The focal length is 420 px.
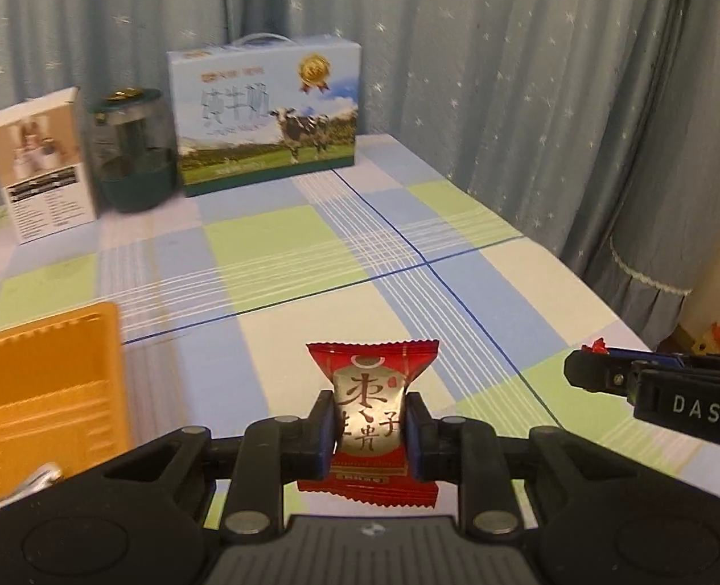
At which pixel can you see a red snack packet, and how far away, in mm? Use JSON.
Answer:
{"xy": [369, 394], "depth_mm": 142}

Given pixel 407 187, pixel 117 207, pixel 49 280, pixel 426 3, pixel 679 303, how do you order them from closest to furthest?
1. pixel 49 280
2. pixel 117 207
3. pixel 407 187
4. pixel 426 3
5. pixel 679 303

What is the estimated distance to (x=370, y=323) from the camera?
1.351 ft

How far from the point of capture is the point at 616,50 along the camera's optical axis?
863 mm

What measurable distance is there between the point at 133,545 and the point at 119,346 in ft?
0.918

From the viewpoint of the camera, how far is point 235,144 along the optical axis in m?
0.566

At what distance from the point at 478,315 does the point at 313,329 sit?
0.558 ft

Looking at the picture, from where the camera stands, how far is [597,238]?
4.588 feet

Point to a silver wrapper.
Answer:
(7,498)

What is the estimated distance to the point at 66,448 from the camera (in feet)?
0.898

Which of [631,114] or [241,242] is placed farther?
[631,114]

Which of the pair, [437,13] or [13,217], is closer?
[13,217]

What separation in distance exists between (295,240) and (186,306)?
0.157 m

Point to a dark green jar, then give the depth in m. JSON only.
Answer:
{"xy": [132, 148], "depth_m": 0.489}

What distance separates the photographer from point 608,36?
85.3 centimetres

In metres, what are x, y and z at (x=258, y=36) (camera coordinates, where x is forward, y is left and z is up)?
(0.549, 0.156, 0.388)

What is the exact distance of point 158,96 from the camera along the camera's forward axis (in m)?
0.489

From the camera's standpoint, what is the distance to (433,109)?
2.937ft

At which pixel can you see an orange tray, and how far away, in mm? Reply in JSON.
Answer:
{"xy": [31, 394], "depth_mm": 299}

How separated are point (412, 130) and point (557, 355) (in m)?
0.688

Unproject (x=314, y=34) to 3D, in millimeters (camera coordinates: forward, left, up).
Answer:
(675, 87, 473)

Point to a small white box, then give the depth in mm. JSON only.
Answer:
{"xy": [42, 166], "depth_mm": 440}

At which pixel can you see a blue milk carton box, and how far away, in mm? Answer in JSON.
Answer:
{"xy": [267, 112], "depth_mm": 559}
